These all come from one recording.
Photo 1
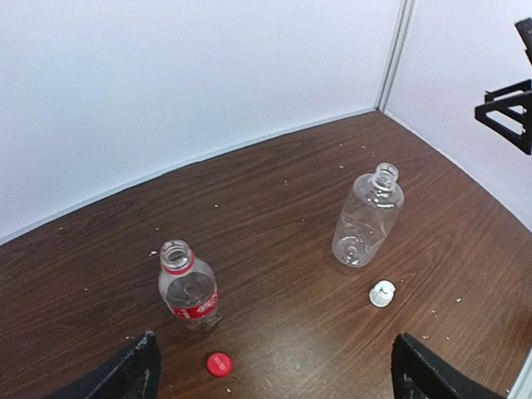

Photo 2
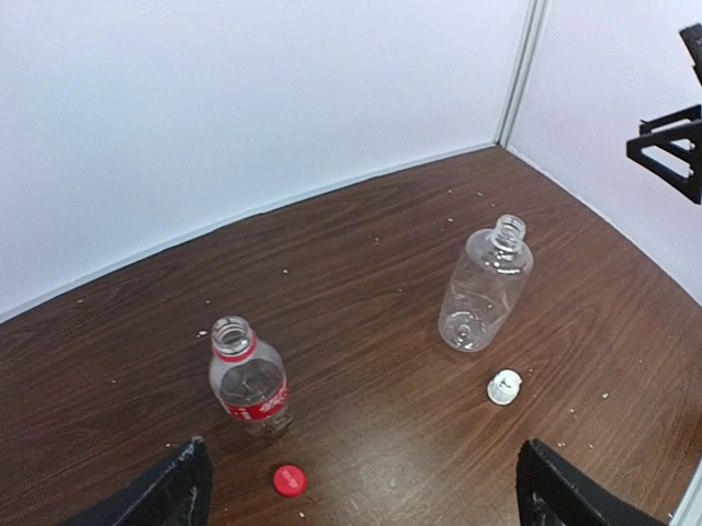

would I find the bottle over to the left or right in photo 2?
right
